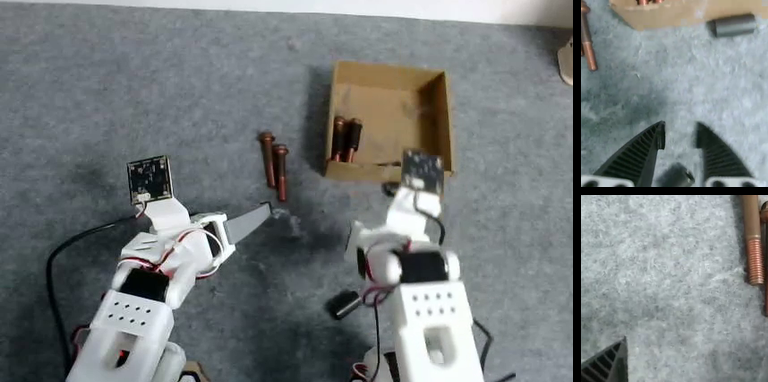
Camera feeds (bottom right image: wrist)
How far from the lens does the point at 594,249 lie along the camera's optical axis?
177mm

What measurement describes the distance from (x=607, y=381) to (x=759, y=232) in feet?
0.48

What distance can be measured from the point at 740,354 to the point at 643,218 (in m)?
0.10

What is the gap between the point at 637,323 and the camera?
17.1 cm

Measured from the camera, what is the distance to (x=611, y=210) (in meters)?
0.19

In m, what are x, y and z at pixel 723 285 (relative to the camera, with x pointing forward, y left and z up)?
(0.198, -0.030, 0.002)

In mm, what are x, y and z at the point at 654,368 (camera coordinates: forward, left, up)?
(166, 11, -42)

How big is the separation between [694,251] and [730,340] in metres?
0.06

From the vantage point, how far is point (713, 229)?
0.688 ft

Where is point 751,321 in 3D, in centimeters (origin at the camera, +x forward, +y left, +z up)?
(19.5, -4.6, -2.0)

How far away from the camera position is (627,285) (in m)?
0.18

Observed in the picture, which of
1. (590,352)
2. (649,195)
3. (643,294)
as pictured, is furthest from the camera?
(649,195)

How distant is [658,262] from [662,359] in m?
0.06

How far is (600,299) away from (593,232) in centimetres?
4.0

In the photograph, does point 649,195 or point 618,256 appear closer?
point 618,256

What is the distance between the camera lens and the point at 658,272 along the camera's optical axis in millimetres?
186

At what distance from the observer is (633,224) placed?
0.628ft

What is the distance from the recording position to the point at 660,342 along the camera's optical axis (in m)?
0.17

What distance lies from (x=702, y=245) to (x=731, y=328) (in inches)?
2.15

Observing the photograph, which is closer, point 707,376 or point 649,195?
point 707,376

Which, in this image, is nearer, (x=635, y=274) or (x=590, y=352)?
(x=590, y=352)

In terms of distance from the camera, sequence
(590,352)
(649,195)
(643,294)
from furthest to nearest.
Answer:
(649,195), (643,294), (590,352)

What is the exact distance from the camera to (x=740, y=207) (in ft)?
0.73
